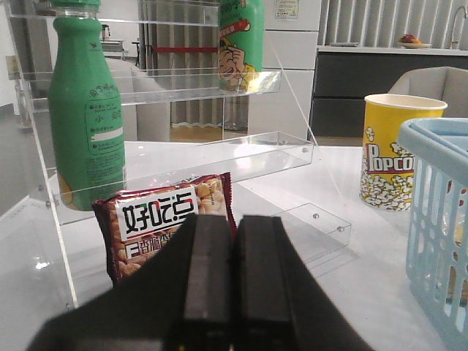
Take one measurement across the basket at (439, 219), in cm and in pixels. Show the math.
True size ≈ 21.2 cm
Opposite edges: (432, 118), (432, 323)
Size in the image = 323 − 118 = 205 px
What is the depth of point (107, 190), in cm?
34.6
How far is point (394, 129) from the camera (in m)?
0.543
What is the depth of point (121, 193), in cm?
33.5
